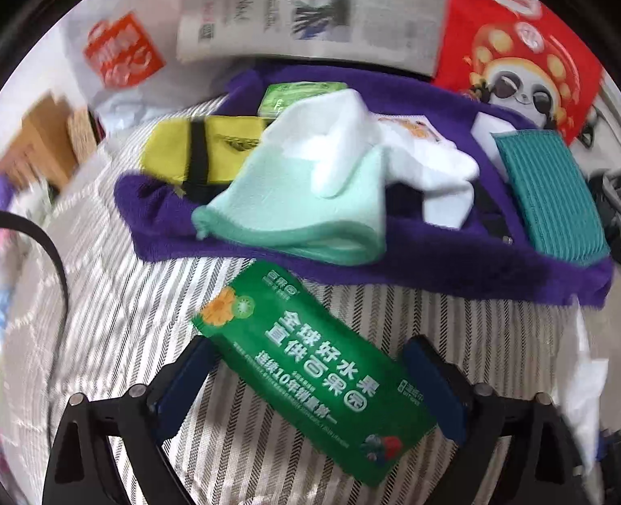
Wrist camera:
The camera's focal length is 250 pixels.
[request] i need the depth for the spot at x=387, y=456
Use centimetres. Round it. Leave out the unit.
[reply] 8
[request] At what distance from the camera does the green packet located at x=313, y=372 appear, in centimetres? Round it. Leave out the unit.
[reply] 10
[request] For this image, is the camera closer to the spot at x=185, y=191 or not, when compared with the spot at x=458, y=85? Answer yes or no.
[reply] yes
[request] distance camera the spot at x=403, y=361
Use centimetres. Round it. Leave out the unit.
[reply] 10
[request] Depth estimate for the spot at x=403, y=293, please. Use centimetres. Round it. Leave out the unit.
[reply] 12
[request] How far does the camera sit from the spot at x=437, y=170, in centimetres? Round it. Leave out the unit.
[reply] 10
